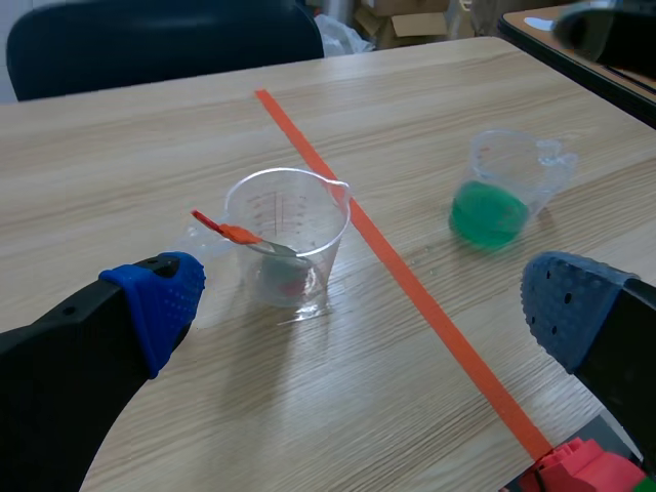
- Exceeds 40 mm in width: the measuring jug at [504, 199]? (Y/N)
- Y
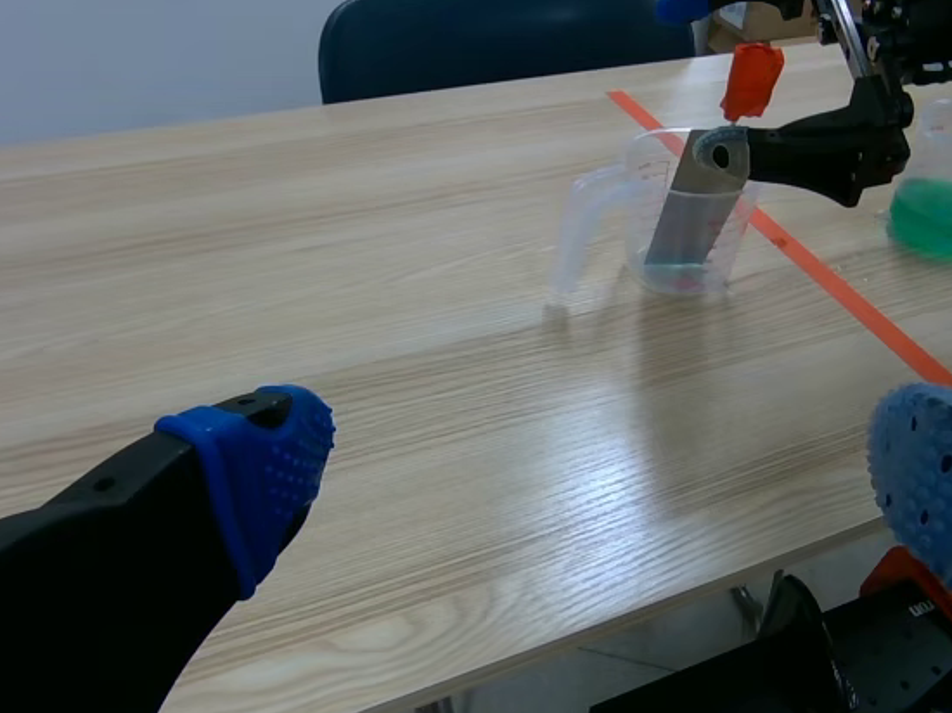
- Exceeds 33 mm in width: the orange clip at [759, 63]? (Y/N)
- N
